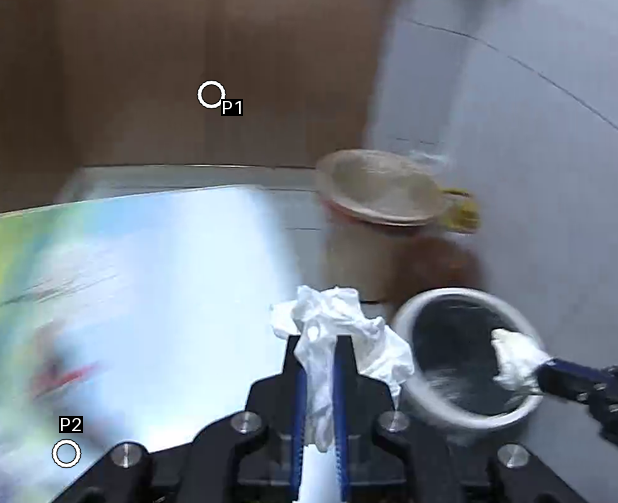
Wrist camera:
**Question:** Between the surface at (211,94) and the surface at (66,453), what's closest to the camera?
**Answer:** the surface at (66,453)

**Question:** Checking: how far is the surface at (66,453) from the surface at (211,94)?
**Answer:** approximately 96.8 cm

